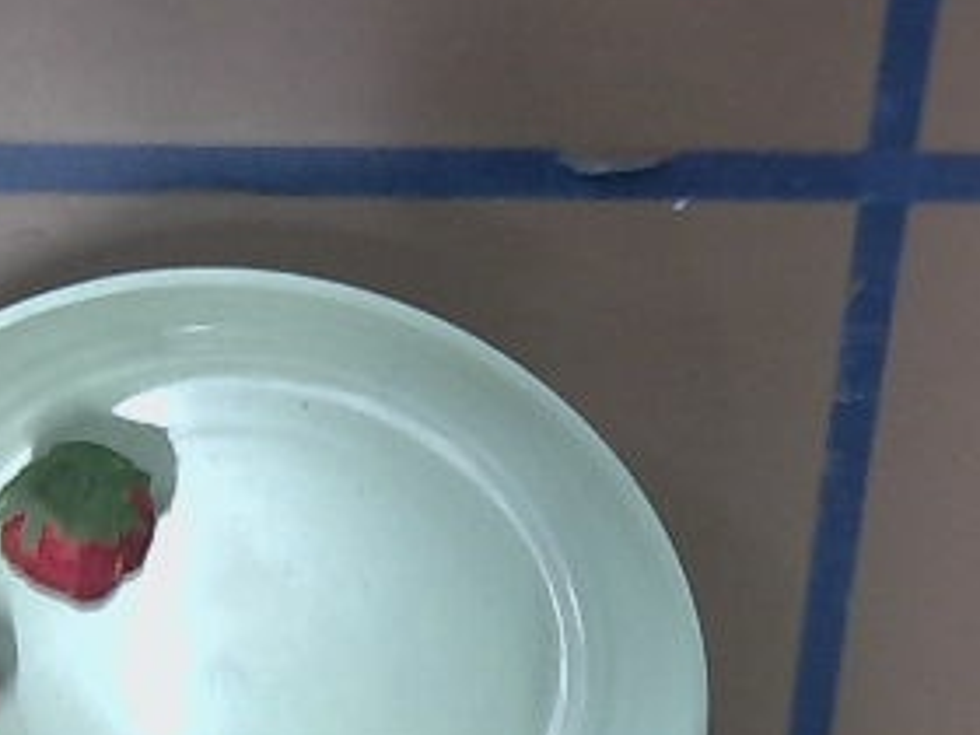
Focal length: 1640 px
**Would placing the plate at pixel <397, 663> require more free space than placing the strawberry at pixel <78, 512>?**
yes

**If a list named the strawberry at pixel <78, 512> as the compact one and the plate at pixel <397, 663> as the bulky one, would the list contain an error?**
no

